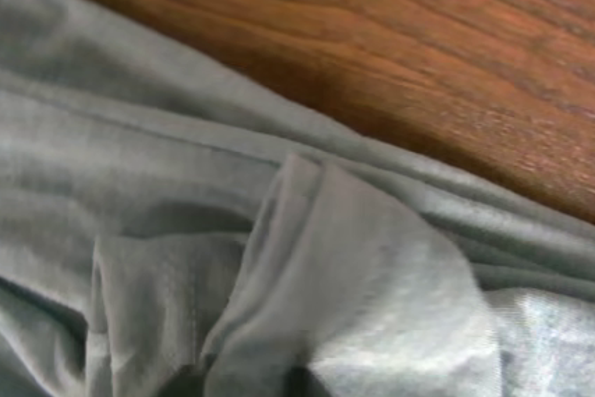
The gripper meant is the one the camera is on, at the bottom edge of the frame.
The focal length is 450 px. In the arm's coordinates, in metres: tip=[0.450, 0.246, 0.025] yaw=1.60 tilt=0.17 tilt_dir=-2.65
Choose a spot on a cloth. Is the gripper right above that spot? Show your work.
Cloth: at (94, 222)
Going straight down, the gripper lands at: (241, 389)
Error right in the image ≈ -0.037 m
Error up in the image ≈ 0.030 m
Image right, in the arm's axes = (cos(yaw), sin(yaw)) = (cos(1.60), sin(1.60)) = (-0.029, 1.000)
Image up, in the arm's axes = (-sin(yaw), cos(yaw)) = (-1.000, -0.029)
Move = error right · image right + error up · image up = -0.037 · (-0.029, 1.000) + 0.030 · (-1.000, -0.029) = (-0.029, -0.038) m
New position = tip + move = (0.450, 0.246) + (-0.029, -0.038) = (0.421, 0.208) m
Distance to move = √((-0.029)² + (-0.038)²) = 0.048 m
Lined up (within 0.02 m)? 0.048 ≥ 0.02, so no
